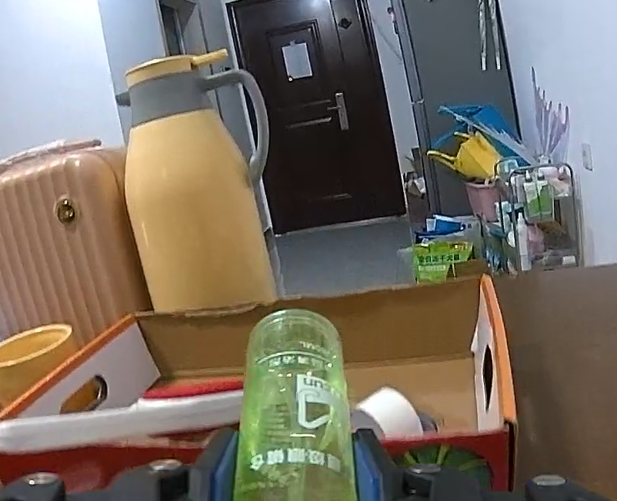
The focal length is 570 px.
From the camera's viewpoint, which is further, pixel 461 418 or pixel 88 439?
pixel 461 418

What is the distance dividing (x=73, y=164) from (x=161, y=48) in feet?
10.336

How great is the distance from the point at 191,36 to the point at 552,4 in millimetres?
3014

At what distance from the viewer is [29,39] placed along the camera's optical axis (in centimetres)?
272.4

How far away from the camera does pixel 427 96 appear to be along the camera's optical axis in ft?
9.637

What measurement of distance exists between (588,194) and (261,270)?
61.48 inches

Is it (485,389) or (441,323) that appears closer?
(485,389)

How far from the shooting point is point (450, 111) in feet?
8.665

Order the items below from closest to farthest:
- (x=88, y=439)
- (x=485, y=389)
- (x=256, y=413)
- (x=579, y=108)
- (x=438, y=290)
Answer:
(x=256, y=413), (x=88, y=439), (x=485, y=389), (x=438, y=290), (x=579, y=108)

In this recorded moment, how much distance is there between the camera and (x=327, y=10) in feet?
14.912

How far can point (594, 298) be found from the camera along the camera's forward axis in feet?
1.760

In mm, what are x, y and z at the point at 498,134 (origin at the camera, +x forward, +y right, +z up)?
(2313, 801, 502)

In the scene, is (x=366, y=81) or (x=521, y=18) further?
(x=366, y=81)

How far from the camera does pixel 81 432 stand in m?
0.282

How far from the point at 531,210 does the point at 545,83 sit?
62.8 centimetres

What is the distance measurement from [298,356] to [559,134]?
85.75 inches

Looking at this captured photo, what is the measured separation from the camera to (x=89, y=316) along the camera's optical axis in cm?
60.8

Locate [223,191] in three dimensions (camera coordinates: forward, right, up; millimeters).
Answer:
(579, -86, 60)

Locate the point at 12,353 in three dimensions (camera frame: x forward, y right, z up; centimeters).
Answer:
(50.9, -29.4, -9.7)

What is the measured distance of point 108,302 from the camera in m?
0.600

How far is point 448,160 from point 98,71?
1832 millimetres

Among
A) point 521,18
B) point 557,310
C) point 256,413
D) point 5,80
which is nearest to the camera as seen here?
point 256,413

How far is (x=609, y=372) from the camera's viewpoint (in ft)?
1.282
